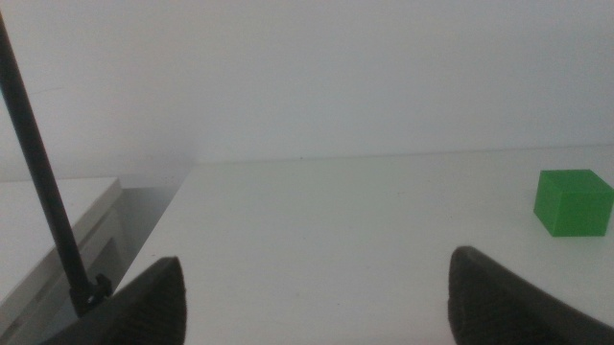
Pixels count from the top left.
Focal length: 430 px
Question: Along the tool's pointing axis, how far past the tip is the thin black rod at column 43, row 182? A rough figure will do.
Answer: 11 inches along the approach axis.

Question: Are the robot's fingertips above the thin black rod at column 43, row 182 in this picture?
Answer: No.

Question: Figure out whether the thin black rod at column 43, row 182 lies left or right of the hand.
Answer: Left, that's it.

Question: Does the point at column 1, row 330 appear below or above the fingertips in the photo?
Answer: In the photo, the point at column 1, row 330 is below the fingertips.

